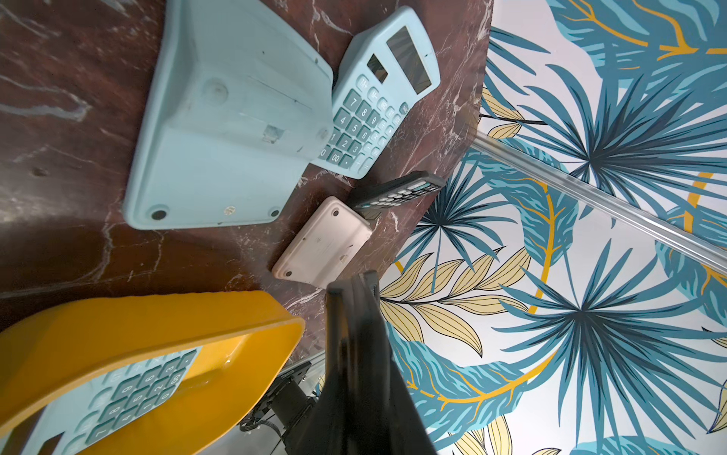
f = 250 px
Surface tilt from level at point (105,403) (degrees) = 9
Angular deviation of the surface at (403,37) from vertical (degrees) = 56
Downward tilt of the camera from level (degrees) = 22
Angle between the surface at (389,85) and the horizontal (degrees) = 7
